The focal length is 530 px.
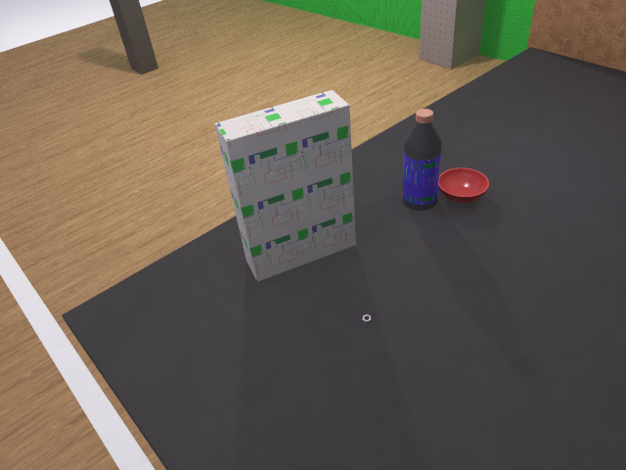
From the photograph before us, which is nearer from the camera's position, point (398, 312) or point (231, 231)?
point (398, 312)

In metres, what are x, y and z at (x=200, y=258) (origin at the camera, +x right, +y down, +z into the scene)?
(-0.213, 0.043, 1.002)

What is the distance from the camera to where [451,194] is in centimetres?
102.8

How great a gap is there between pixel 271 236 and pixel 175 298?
204 mm

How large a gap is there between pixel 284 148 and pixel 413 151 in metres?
0.28

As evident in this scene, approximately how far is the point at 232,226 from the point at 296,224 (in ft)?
0.69

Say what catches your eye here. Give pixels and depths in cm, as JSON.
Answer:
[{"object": "box", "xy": [290, 181], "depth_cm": 84.3}, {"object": "bottle", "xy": [422, 164], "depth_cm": 97.9}, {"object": "bowl", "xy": [463, 184], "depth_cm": 109.3}]

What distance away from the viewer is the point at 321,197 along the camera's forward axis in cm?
88.8

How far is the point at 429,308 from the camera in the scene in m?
0.86

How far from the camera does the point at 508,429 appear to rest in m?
0.70

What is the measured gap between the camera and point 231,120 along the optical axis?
2.617 ft

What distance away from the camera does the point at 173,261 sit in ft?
3.28

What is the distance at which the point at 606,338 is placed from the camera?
31.08 inches

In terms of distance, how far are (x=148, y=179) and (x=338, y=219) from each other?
209.3cm

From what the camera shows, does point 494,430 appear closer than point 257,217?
Yes

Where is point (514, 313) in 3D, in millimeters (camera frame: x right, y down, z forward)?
(317, 124, 839)

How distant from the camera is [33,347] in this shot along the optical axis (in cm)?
200.3

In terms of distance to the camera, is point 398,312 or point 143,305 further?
point 143,305
